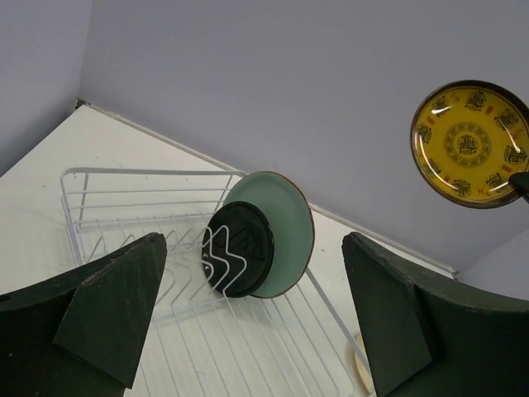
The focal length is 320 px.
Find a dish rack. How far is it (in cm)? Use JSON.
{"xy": [216, 345], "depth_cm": 46.2}
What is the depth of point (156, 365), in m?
0.405
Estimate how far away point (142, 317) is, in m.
0.122
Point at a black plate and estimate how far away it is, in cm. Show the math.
Position in the image: (250, 243)
Edge pixels: (237, 202), (237, 297)
Size in pixels = 297 - 202 = 95 px
True size ~ 14.5 cm
Distance from the camera = focal length * true size / size in pixels = 320 * 14.5 / 95 = 48.8 cm
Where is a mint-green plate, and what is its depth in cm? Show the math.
Position in the image: (265, 189)
Edge pixels: (256, 172), (292, 286)
Size in pixels = sqrt((292 - 256)**2 + (286 - 172)**2) = 120 px
True size ~ 18.5 cm
Distance from the camera = focal length * true size / size in pixels = 320 * 18.5 / 120 = 49.3 cm
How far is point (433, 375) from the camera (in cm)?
7.3
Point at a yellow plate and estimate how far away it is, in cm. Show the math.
Position in the image: (469, 127)
Edge pixels: (469, 80), (469, 206)
Size in pixels = 206 - 80 = 126 px
True size ~ 14.5 cm
Distance from the camera = focal length * true size / size in pixels = 320 * 14.5 / 126 = 36.8 cm
